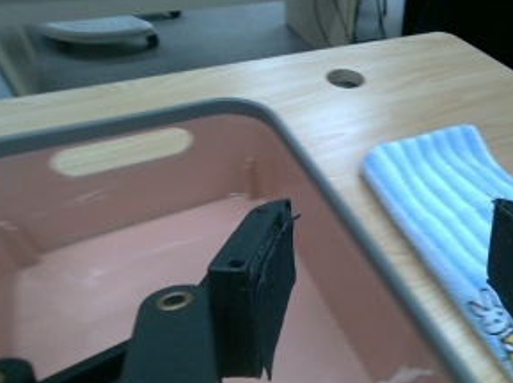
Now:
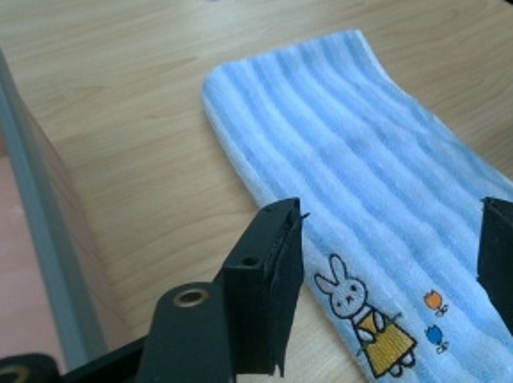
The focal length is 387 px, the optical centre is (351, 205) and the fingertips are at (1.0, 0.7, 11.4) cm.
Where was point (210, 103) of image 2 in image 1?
[373, 173]
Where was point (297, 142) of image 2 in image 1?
[440, 206]
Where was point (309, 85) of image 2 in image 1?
[441, 165]
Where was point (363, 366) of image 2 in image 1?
[507, 369]
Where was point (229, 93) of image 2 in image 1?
[388, 166]
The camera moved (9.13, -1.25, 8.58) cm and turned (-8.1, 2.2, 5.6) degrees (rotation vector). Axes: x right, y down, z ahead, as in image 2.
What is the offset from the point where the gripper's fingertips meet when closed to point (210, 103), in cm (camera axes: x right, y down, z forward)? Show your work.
Match in image 1: (373, 173)
Lens distortion: small
Corrected for the turn = (373, 173) rotated by (8.1, -2.2, -5.6) degrees = (352, 116)
Parallax in x = 352 − 210 = 142 px
Pixels from centre = 352 − 351 = 1 px
Depth = (focal length × move right − pixels from centre × move ahead) / parallax = (387 × 9.13 − 1 × 8.58) / 142 = (3533.31 − 8.58) / 142 = 3524.73 / 142 = 24.8 cm
Right of the camera = (x − centre x) × depth / focal length = (210 − 351) × 24.8 / 387 = -9.0 cm
Down from the camera = (y − centre y) × depth / focal length = (103 − 205) × 24.8 / 387 = -6.5 cm
From the fingertips = (right, down, depth) − fingertips = (-9.0, -6.5, 24.8) − (1.0, 0.7, 11.4) = (-10.0, -7.2, 13.4) cm
Is that point where the fingertips would close? no
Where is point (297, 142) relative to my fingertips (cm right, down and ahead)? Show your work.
Match in image 1: (440, 206)
Lens distortion: small
Corrected for the turn = (440, 206) rotated by (8.1, -2.2, -5.6) degrees = (422, 143)
Parallax in x = 422 − 297 = 125 px
Pixels from centre = 422 − 351 = 71 px
Depth = (focal length × move right − pixels from centre × move ahead) / parallax = (387 × 9.13 − 71 × 8.58) / 125 = (3533.31 − 609.18) / 125 = 2924.13 / 125 = 23.4 cm
Right of the camera = (x − centre x) × depth / focal length = (297 − 351) × 23.4 / 387 = -3.3 cm
Down from the camera = (y − centre y) × depth / focal length = (142 − 205) × 23.4 / 387 = -3.8 cm
From the fingertips = (right, down, depth) − fingertips = (-3.3, -3.8, 23.4) − (1.0, 0.7, 11.4) = (-4.3, -4.5, 12.0) cm
Is that point where the fingertips would close? no
